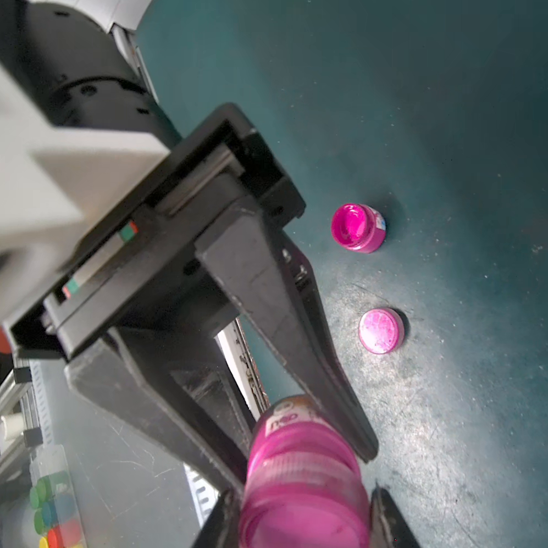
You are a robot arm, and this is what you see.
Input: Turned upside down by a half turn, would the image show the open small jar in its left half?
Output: yes
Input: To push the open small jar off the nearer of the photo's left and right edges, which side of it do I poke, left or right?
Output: left
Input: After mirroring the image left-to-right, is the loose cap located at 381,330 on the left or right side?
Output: left
